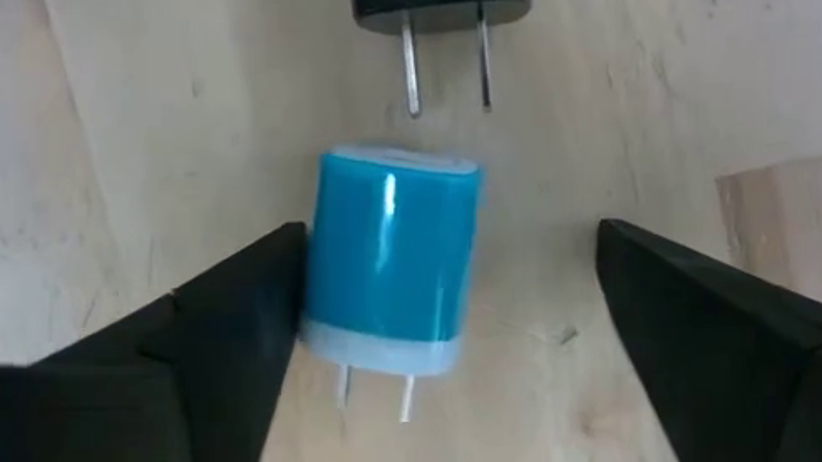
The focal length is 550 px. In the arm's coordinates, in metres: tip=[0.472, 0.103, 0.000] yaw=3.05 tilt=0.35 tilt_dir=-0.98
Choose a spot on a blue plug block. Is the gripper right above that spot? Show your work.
Blue plug block: at (389, 253)
Spot straight below the gripper: (465, 248)
Offset right in the picture ≈ -0.009 m
Offset up in the picture ≈ 0.006 m
Picture right, in the arm's axes = (cos(yaw), sin(yaw)) = (cos(3.05), sin(3.05)) = (-0.996, 0.091)
Picture up, in the arm's axes = (-sin(yaw), cos(yaw)) = (-0.091, -0.996)
Move = offset right × picture right + offset up × picture up = -0.009 × (-0.996, 0.091) + 0.006 × (-0.091, -0.996) = (0.008, -0.007) m
Target = tip + move = (0.472, 0.103) + (0.008, -0.007) = (0.480, 0.096) m
Length of the move = √(0.008² + (-0.007)²) = 0.011 m
Lined up (within 0.02 m)? 0.011 < 0.02, so yes
